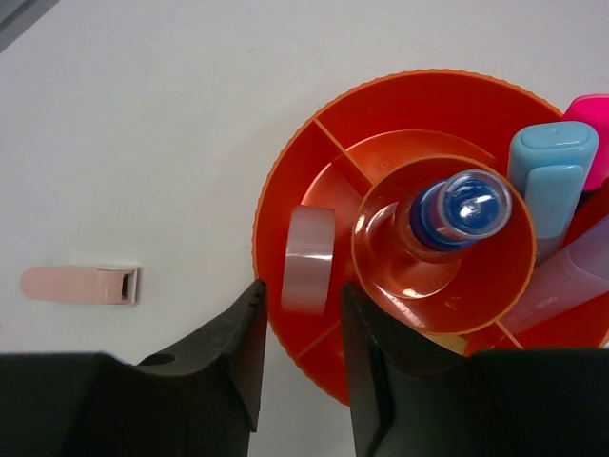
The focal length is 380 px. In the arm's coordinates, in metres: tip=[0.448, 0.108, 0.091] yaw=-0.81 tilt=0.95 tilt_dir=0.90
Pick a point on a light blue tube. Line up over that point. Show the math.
Light blue tube: pixel (552, 175)
Spot straight below the gripper: (306, 289)
Offset right in the image: about 0.082 m
Offset up in the image: about 0.035 m
Image right, in the arm's axes = (cos(yaw), sin(yaw)) = (cos(-0.81), sin(-0.81)) = (0.689, -0.724)
Image up, in the arm's axes = (-sin(yaw), cos(yaw)) = (0.724, 0.689)
Move = offset right * image right + offset up * image up = 0.082 * (0.689, -0.724) + 0.035 * (0.724, 0.689) = (0.082, -0.035) m
Target = tip + move = (0.448, 0.108) + (0.082, -0.035) = (0.530, 0.073) m
Length of the move = sqrt(0.082^2 + (-0.035)^2) = 0.089 m
Lined up to begin with (within 0.02 m)? 0.089 >= 0.02, so no
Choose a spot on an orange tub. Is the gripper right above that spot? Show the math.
Orange tub: pixel (286, 171)
Spot straight below the gripper: (306, 289)
Offset right in the image: about -0.012 m
Offset up in the image: about 0.053 m
Image right, in the arm's axes = (cos(yaw), sin(yaw)) = (cos(-0.81), sin(-0.81)) = (0.689, -0.724)
Image up, in the arm's axes = (-sin(yaw), cos(yaw)) = (0.724, 0.689)
Move = offset right * image right + offset up * image up = -0.012 * (0.689, -0.724) + 0.053 * (0.724, 0.689) = (0.030, 0.045) m
Target = tip + move = (0.448, 0.108) + (0.030, 0.045) = (0.478, 0.153) m
Length of the move = sqrt(0.030^2 + 0.045^2) = 0.054 m
Lined up (within 0.02 m)? 0.054 >= 0.02, so no
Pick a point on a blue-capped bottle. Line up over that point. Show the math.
Blue-capped bottle: pixel (463, 210)
Spot straight below the gripper: (306, 289)
Offset right in the image: about 0.050 m
Offset up in the image: about 0.022 m
Image right, in the arm's axes = (cos(yaw), sin(yaw)) = (cos(-0.81), sin(-0.81)) = (0.689, -0.724)
Image up, in the arm's axes = (-sin(yaw), cos(yaw)) = (0.724, 0.689)
Move = offset right * image right + offset up * image up = 0.050 * (0.689, -0.724) + 0.022 * (0.724, 0.689) = (0.050, -0.021) m
Target = tip + move = (0.448, 0.108) + (0.050, -0.021) = (0.498, 0.087) m
Length of the move = sqrt(0.050^2 + (-0.021)^2) = 0.054 m
Lined up to begin with (within 0.02 m)? 0.054 >= 0.02, so no
